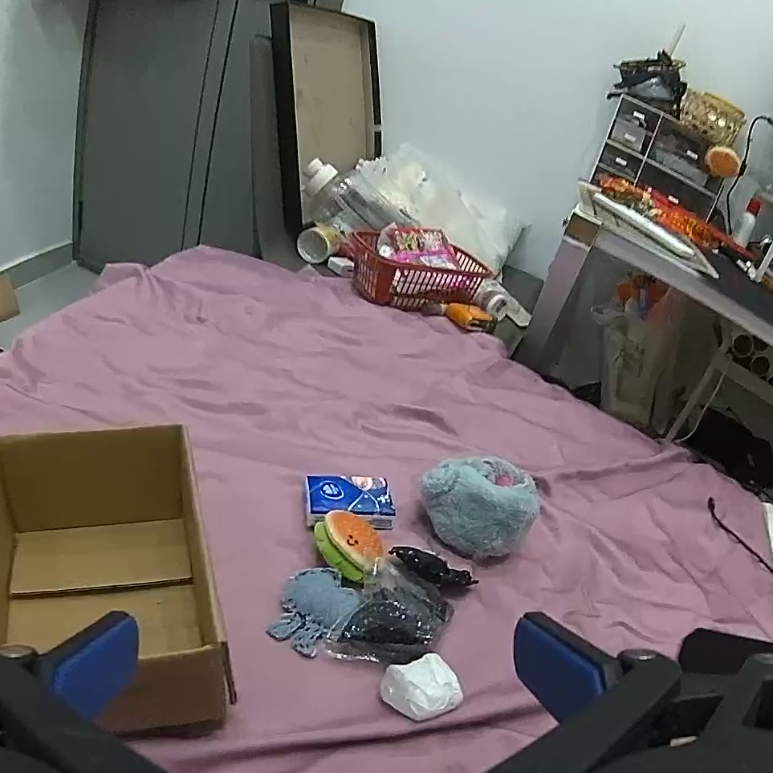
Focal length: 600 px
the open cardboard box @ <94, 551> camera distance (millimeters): 432
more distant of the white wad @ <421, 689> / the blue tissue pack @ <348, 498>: blue tissue pack
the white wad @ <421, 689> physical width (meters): 0.051
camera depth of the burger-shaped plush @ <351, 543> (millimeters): 437
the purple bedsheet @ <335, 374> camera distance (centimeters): 65.6
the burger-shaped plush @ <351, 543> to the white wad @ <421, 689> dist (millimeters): 123
